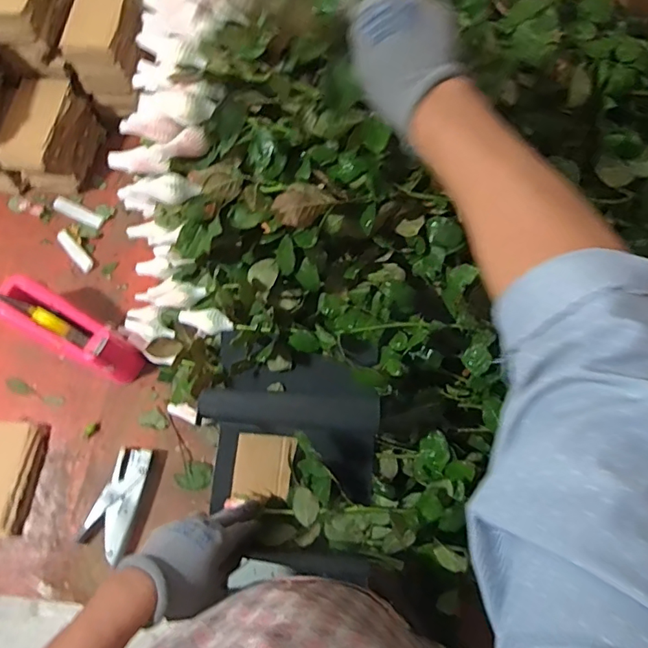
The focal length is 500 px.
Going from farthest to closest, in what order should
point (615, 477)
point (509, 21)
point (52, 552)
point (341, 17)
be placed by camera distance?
point (52, 552) → point (509, 21) → point (341, 17) → point (615, 477)

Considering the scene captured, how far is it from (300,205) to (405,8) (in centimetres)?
20.6

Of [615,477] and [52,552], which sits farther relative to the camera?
[52,552]

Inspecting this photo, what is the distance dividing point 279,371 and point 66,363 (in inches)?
13.73

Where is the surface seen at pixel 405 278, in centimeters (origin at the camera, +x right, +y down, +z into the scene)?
(10.4, -5.8, 64.4)

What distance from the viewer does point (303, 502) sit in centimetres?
63.7

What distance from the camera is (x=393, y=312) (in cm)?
64.5

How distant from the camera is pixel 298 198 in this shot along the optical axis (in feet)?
1.778

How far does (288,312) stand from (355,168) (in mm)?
200

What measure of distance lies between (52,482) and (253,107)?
587 millimetres

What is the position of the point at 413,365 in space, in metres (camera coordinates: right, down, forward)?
(0.118, 0.056, 0.668)

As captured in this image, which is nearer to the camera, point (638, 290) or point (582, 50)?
point (638, 290)

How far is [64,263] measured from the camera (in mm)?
843

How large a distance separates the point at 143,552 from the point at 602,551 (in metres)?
0.433

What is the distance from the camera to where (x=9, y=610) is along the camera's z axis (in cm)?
142.9

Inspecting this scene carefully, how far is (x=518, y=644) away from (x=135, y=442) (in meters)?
0.642

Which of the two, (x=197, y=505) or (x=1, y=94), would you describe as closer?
(x=197, y=505)

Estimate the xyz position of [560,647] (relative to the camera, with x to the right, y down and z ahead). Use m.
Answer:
(0.093, 0.127, 0.198)

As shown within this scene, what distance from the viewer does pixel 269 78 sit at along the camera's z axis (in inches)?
22.29

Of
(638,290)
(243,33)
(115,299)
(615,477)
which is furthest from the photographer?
(115,299)

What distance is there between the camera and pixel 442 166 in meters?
0.391

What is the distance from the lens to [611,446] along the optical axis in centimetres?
24.2

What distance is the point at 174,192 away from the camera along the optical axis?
1.898ft
